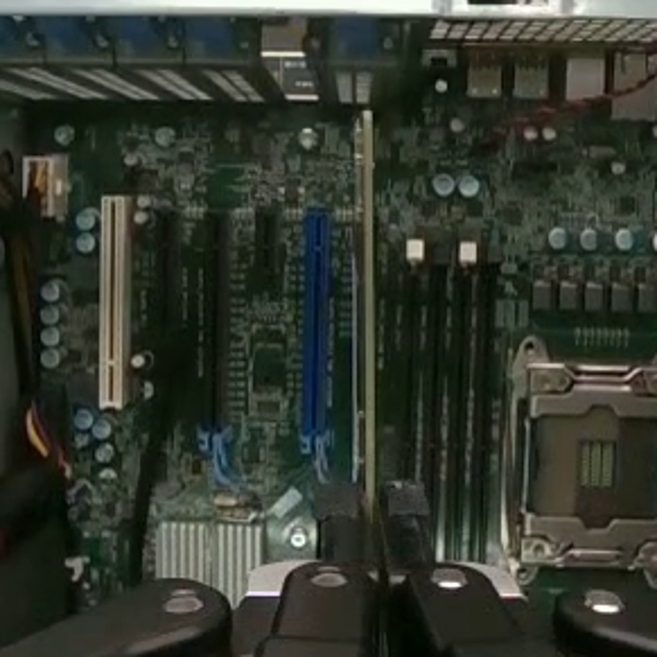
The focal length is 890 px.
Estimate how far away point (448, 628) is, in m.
0.097
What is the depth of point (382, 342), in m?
0.362
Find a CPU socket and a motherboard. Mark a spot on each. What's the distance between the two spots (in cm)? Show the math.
CPU socket: pixel (599, 436), depth ≈ 35.9 cm
Motherboard: pixel (448, 290), depth ≈ 35.9 cm
Offset across the image ≈ 8.5 cm
Depth offset = 35.9 - 35.9 = 0.0 cm
Total distance = sqrt(offset across the image^2 + depth offset^2) = sqrt(8.5^2 + 0.0^2) = 8.5 cm
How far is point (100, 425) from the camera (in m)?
0.363
